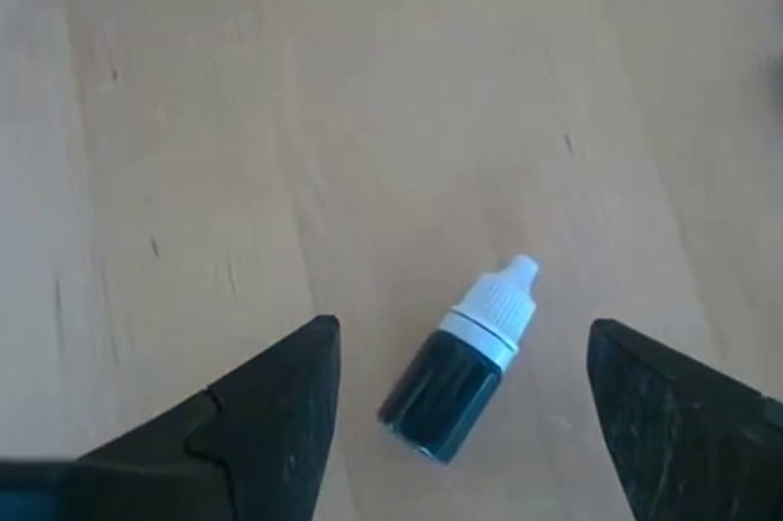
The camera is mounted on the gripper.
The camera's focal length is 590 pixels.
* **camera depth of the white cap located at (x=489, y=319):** 124 mm.
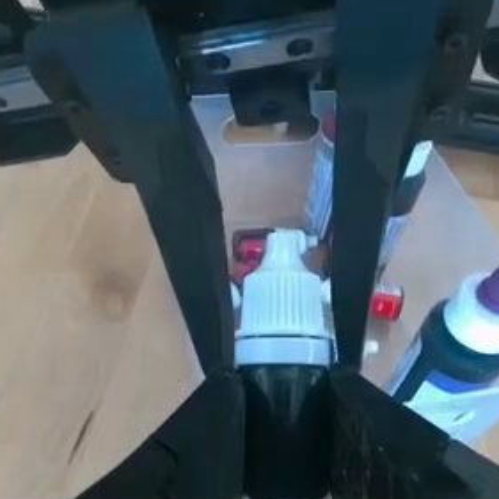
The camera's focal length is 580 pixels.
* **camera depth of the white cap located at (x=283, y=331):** 100 mm.
